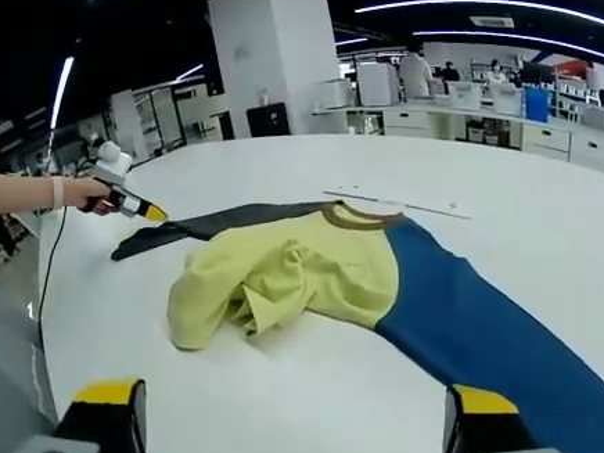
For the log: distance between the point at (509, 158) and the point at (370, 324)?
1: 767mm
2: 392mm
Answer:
1: 767mm
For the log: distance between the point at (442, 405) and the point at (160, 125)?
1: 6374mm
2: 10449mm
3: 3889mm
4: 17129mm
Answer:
1: 6374mm
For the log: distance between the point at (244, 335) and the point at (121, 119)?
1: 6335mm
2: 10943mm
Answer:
1: 6335mm
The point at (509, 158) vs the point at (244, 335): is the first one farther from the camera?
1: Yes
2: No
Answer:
1: Yes
